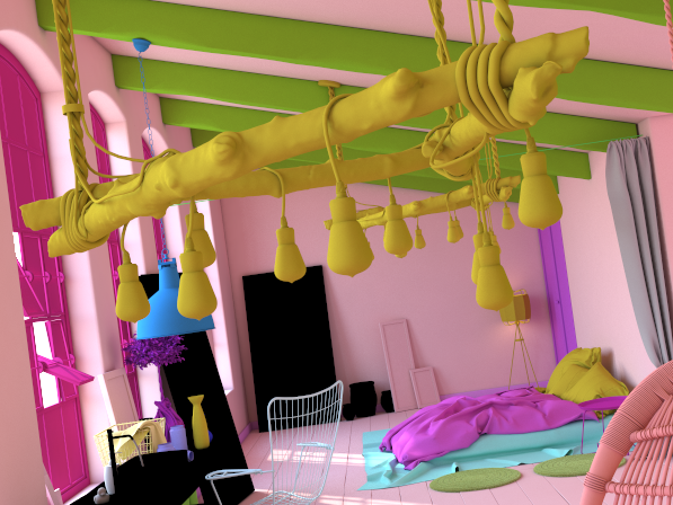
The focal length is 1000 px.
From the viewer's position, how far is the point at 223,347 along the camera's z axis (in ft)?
43.9

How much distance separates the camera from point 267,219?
14459 millimetres

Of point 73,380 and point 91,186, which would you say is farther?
point 73,380

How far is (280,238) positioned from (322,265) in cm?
1120

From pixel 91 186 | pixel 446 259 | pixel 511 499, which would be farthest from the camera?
pixel 446 259

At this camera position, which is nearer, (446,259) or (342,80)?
(342,80)

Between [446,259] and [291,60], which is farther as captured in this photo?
[446,259]

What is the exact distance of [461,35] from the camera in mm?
6546

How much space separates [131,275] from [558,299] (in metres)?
11.0

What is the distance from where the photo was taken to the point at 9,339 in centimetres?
548

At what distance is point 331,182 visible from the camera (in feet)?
10.9

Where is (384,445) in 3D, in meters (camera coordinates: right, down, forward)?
(0.53, 2.10, 10.81)

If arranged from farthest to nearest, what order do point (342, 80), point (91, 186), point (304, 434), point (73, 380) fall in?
point (304, 434)
point (342, 80)
point (73, 380)
point (91, 186)

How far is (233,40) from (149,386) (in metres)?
3.59

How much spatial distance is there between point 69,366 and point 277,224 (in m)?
7.75

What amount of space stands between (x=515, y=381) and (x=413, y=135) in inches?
198

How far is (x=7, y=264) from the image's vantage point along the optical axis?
220 inches

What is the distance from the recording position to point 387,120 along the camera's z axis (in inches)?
85.9

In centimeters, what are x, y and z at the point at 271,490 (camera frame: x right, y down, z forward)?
(-63, 230, 967)

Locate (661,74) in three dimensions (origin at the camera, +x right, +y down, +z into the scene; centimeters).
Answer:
(220, -120, 665)

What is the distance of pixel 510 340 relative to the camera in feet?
46.9

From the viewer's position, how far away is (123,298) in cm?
300

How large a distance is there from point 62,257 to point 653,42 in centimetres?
430
